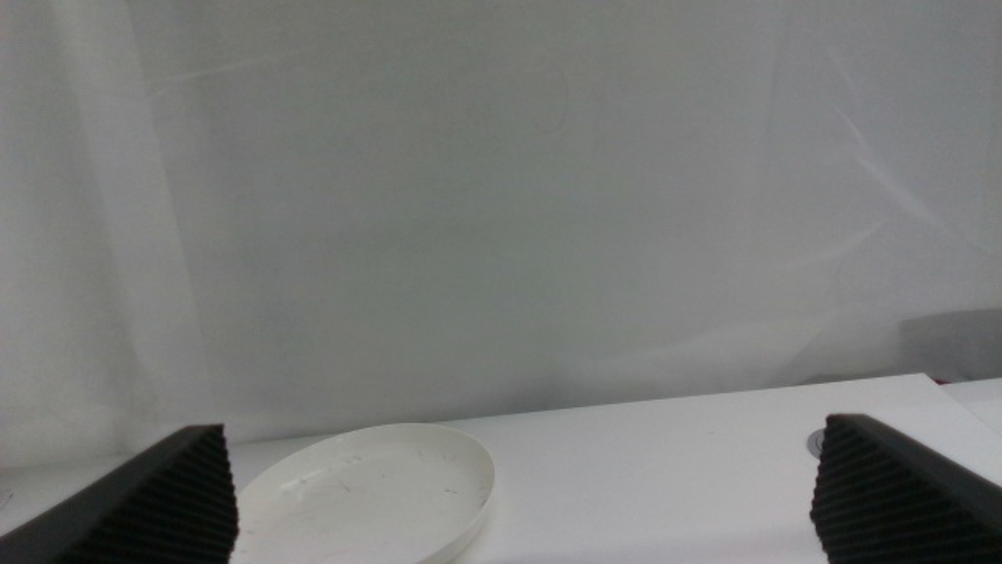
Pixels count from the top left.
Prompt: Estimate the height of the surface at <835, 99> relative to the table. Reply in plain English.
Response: It's 228 mm up.

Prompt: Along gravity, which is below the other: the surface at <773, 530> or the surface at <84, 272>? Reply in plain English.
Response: It's the surface at <773, 530>.

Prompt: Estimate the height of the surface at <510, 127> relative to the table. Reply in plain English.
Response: It's 236 mm up.

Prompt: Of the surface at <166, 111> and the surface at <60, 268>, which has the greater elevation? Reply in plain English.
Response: The surface at <166, 111> is higher.

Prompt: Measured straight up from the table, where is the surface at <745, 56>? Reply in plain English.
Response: It's 268 mm up.

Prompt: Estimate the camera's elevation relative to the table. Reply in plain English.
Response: It's 276 mm up.

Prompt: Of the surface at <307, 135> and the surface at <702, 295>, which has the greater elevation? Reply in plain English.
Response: The surface at <307, 135> is higher.

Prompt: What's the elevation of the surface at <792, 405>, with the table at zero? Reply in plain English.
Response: It's 0 mm up.

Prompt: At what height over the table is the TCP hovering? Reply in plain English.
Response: The drop is 211 mm.

